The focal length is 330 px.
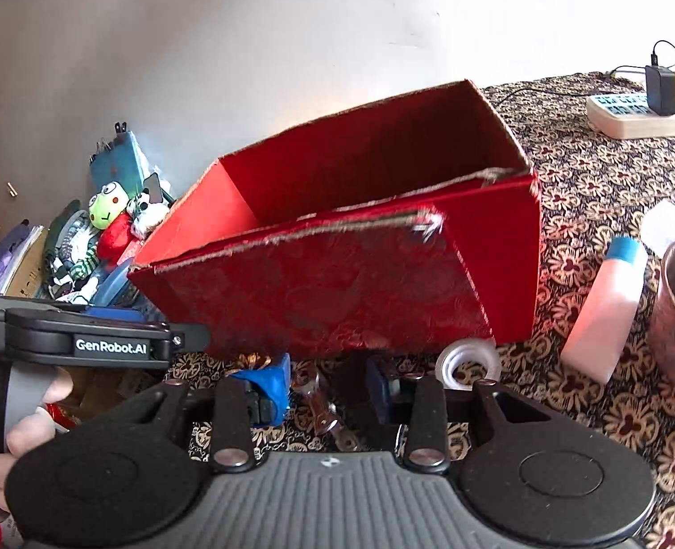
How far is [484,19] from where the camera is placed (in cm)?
45.2

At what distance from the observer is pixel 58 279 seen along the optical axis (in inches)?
27.71

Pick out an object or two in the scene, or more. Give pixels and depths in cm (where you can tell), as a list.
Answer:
- blue cap (625, 250)
- metal cup (673, 309)
- white tape roll (468, 355): 20.4 cm
- power strip (631, 111)

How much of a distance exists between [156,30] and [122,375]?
3.814 feet

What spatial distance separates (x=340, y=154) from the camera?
0.341 meters

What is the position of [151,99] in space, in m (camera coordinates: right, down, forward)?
(-0.475, -0.453, 0.671)

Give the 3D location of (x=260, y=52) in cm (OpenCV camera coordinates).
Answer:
(-16.0, -47.3, 57.9)

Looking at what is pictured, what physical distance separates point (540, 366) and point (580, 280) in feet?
0.271

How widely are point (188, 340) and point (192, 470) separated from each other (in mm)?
144

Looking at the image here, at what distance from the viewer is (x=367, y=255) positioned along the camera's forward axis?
0.569 feet

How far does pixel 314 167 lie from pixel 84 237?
78.7 centimetres

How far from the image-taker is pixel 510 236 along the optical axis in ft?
0.483

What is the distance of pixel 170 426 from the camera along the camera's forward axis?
0.204 feet

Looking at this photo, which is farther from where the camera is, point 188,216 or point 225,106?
point 225,106

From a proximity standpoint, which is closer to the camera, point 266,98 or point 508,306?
point 508,306

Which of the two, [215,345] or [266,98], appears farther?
[266,98]

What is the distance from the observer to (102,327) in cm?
12.3

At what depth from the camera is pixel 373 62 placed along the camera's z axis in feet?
1.868
